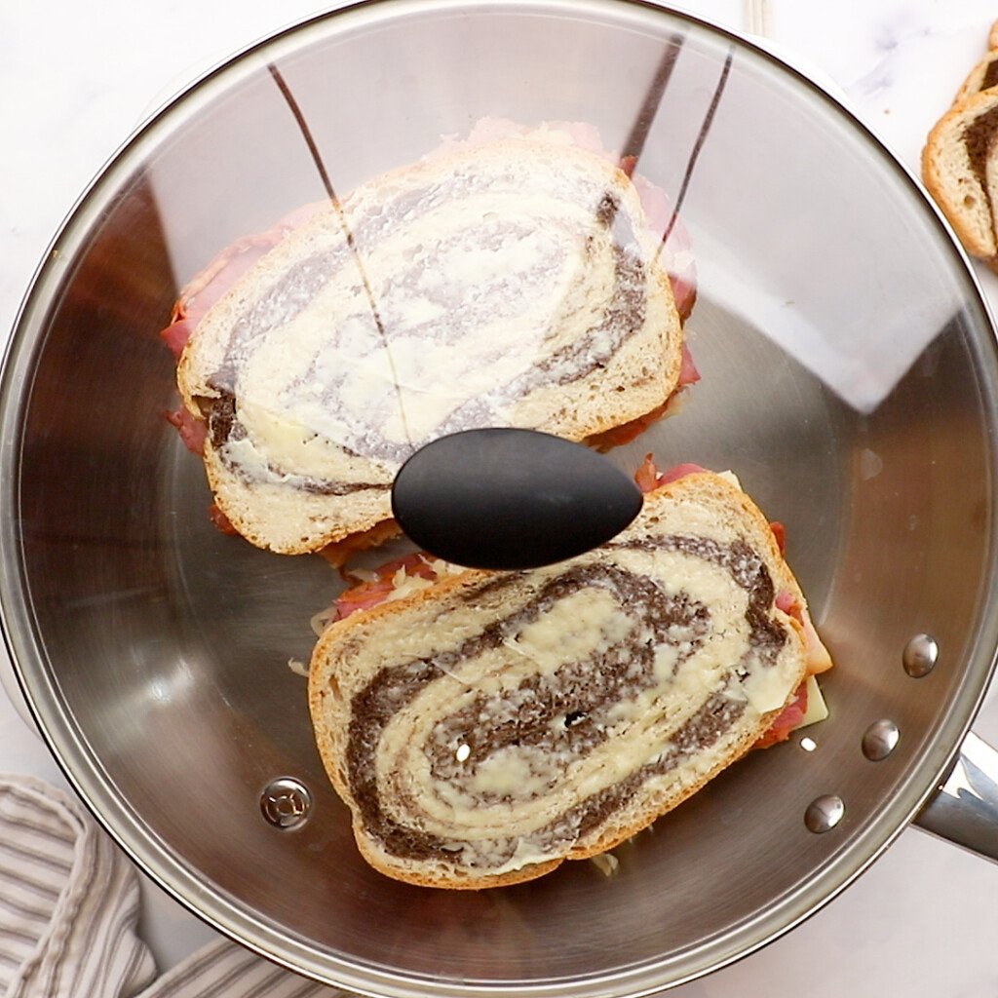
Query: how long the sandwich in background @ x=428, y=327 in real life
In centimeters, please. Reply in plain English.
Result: I'd say 15.0 centimetres.
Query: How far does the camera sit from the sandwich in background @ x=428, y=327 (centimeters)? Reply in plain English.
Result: Its depth is about 47.2 centimetres.
